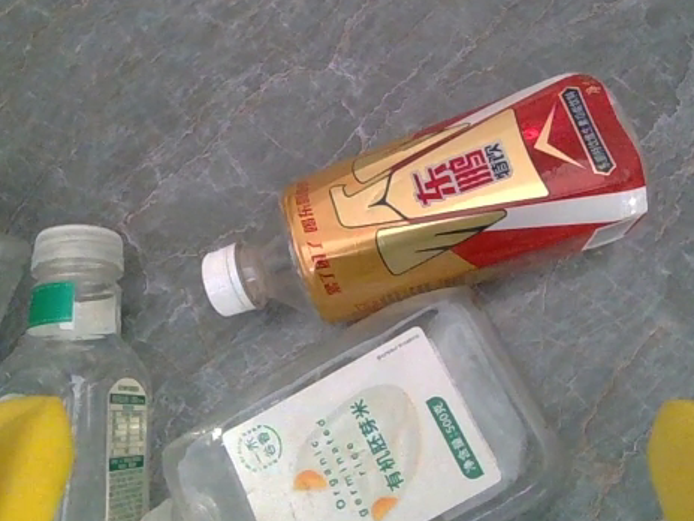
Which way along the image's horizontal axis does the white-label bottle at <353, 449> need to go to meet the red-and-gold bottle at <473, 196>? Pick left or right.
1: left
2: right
2: right

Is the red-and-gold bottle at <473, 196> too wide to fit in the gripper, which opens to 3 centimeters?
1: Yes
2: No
1: Yes

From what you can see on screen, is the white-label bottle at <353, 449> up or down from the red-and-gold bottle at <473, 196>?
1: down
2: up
1: down

